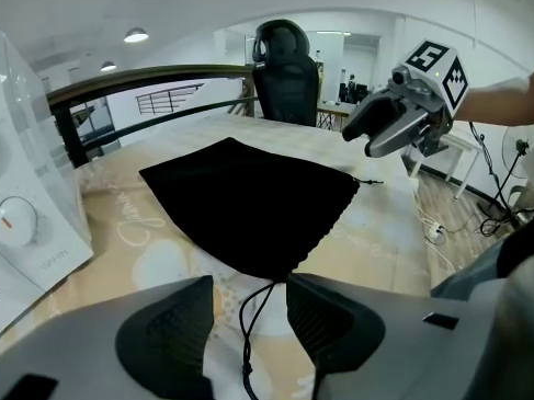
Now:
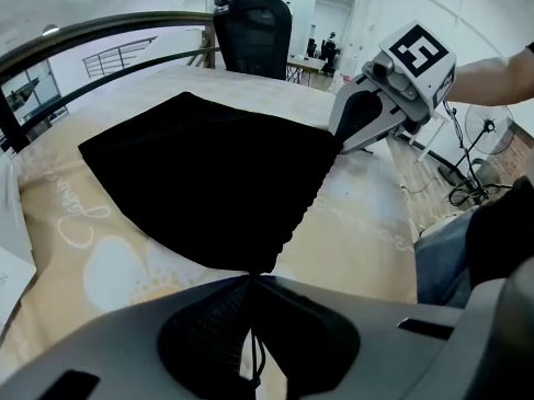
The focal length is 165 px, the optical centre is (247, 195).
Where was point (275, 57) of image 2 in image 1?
[306, 105]
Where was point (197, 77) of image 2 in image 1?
[238, 124]
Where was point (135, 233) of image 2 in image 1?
[184, 241]
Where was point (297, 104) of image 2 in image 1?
[325, 148]
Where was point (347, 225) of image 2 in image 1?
[361, 249]
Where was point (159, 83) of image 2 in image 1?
[206, 128]
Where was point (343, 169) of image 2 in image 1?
[363, 203]
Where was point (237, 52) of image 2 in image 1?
[273, 101]
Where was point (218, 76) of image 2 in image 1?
[256, 124]
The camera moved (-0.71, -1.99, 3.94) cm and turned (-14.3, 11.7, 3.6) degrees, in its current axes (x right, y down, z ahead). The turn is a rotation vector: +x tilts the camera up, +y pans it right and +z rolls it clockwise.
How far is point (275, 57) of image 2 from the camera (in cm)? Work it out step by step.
Match in image 1: (306, 105)
Lens distortion: too large to triangulate
Depth by eye: about 43.3 cm
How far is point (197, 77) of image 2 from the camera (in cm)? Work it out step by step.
Match in image 1: (238, 124)
Lens distortion: too large to triangulate
Depth by eye: about 45.8 cm
